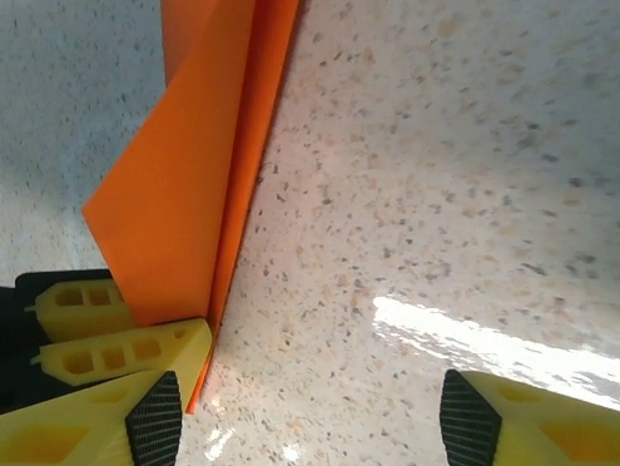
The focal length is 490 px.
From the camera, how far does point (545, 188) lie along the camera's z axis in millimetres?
113

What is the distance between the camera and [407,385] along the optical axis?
0.15 meters

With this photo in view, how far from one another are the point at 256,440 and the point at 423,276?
0.12 m

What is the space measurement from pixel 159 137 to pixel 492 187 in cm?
9.2

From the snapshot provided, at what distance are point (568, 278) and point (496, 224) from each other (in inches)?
0.79

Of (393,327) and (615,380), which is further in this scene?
(393,327)

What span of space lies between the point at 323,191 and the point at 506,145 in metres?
0.06

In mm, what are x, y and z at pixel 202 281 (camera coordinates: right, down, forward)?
(-41, 18, 186)

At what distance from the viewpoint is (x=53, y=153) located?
11.69 inches

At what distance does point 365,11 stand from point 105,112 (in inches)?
6.32

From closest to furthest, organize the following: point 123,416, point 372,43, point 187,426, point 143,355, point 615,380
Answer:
point 123,416, point 615,380, point 372,43, point 143,355, point 187,426

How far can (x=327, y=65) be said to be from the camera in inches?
5.77

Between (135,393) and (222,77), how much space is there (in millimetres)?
96

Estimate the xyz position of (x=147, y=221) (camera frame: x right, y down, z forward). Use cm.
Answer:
(-5.1, -0.4, 15.3)

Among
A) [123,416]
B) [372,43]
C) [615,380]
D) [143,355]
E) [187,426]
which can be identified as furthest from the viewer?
[187,426]

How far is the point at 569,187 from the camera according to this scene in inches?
4.32

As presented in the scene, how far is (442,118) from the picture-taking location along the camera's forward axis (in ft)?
0.41

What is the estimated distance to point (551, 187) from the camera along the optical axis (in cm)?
11.2

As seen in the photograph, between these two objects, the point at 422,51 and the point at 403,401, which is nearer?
the point at 422,51

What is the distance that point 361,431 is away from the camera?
0.17 meters

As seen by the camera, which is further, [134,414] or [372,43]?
[372,43]

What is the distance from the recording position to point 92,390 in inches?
3.18

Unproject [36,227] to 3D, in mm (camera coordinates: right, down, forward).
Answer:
(-192, -4, 340)
